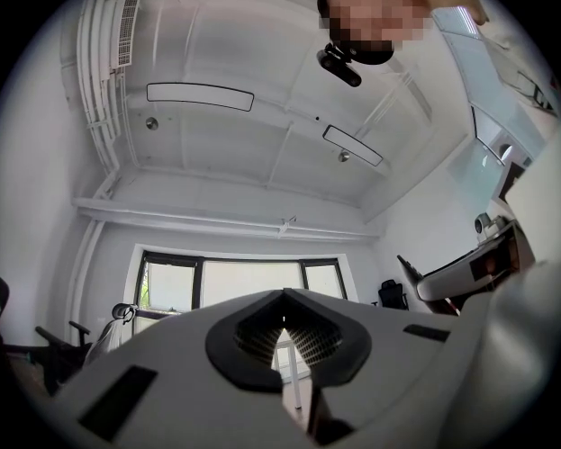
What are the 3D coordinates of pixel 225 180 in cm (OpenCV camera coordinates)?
(-98.7, -79.5, 228.8)

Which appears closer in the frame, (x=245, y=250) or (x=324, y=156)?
(x=245, y=250)

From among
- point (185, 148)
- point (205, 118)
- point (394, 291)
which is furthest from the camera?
point (394, 291)

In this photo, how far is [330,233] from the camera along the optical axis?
2.198 metres

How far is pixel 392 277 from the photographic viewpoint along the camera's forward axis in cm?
235.7

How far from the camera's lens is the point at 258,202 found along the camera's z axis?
2.295 meters

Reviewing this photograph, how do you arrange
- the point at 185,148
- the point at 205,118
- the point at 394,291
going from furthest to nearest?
the point at 394,291, the point at 185,148, the point at 205,118

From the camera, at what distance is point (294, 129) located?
5.876 ft

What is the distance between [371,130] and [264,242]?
2783mm

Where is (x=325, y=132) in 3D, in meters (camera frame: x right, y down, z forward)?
(0.569, -1.168, 1.488)

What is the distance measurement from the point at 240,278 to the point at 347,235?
1.984m

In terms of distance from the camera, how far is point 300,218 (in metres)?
2.453

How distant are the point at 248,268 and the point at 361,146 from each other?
8.361 ft

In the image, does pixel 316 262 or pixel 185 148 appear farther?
pixel 316 262

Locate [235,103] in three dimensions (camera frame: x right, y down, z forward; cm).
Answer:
(-46.4, -125.4, 108.8)

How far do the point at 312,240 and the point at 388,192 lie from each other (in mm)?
2243

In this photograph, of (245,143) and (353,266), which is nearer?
(245,143)

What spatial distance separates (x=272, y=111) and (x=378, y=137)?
2066 mm

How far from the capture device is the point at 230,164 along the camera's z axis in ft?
7.373

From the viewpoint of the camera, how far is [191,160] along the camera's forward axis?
2016 millimetres

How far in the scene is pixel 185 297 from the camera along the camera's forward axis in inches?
64.33

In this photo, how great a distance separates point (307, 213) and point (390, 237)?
2.009m

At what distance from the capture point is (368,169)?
2644 millimetres
